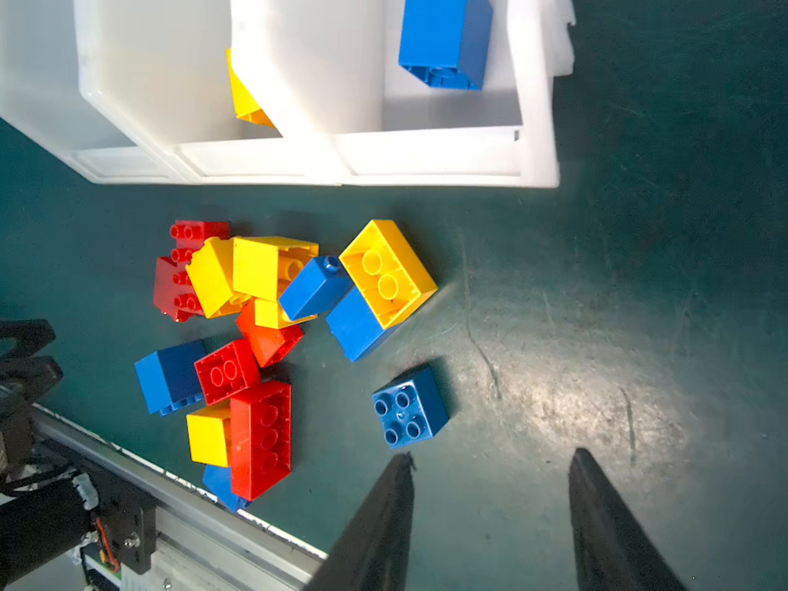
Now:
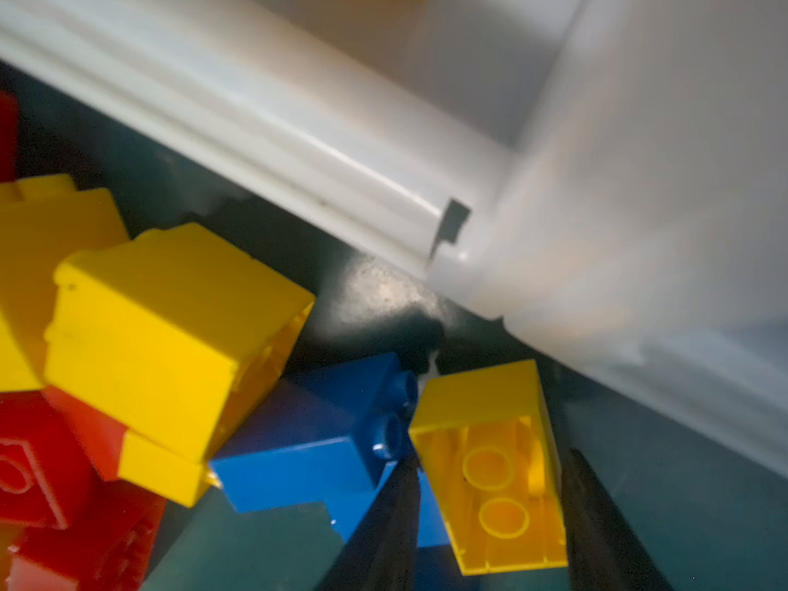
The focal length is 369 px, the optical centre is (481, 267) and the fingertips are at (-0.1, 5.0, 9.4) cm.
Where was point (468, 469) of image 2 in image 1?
[366, 266]
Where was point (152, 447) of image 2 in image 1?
[262, 302]
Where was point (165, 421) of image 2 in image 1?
[264, 286]
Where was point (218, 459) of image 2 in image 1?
[280, 295]
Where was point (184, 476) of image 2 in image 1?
[273, 311]
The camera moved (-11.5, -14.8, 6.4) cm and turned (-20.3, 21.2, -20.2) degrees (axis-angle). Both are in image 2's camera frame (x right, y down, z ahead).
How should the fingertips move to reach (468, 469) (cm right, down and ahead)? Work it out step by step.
In image 1: (366, 266)
Lens distortion: small
Without the rotation = (366, 266) rotated by (20.3, -21.2, 20.2) degrees = (205, 29)
Parallax in y = 29 − 469 = -440 px
Pixels from centre = 29 − 267 = -238 px
Depth = (focal length × move down − pixels from centre × move ahead) / parallax = (369 × (-14.8) − (-238) × 6.4) / (-440) = (-5461.2 − (-1523.2)) / (-440) = -3938 / (-440) = 8.9 cm
Right of the camera ≈ -0.3 cm
Down from the camera ≈ 4.6 cm
Offset = (right, down, depth) − fingertips = (-0.3, 4.6, 8.9) − (-0.1, 5.0, 9.4) = (-0.2, -0.4, -0.5) cm
Between the fingers? yes
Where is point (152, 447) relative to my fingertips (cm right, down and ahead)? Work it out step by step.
In image 1: (262, 302)
Lens distortion: small
Without the rotation = (262, 302) rotated by (20.3, -21.2, 20.2) degrees = (8, 3)
Parallax in y = 3 − 447 = -444 px
Pixels from centre = 3 − 267 = -264 px
Depth = (focal length × move down − pixels from centre × move ahead) / parallax = (369 × (-14.8) − (-264) × 6.4) / (-444) = (-5461.2 − (-1689.6)) / (-444) = -3771.6 / (-444) = 8.5 cm
Right of the camera ≈ -7.6 cm
Down from the camera ≈ 3.9 cm
Offset = (right, down, depth) − fingertips = (-7.6, 3.9, 8.5) − (-0.1, 5.0, 9.4) = (-7.5, -1.1, -0.9) cm
Between the fingers? no
